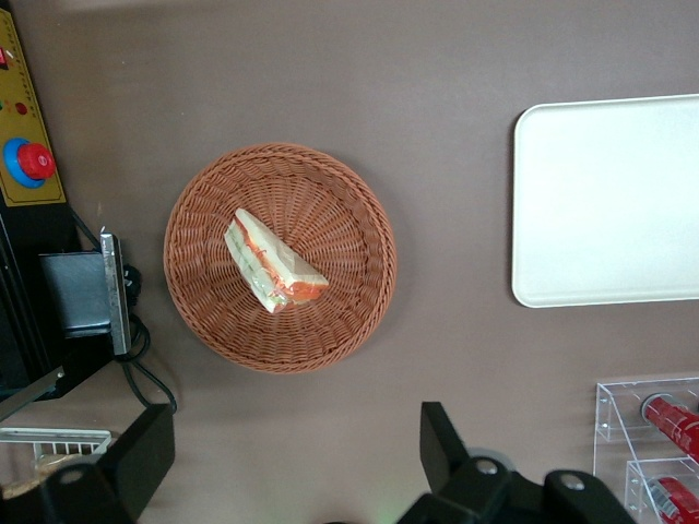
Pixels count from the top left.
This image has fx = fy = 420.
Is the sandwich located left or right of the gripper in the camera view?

left

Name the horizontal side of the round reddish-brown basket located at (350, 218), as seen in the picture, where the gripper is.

left

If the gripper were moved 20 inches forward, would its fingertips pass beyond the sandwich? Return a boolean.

true

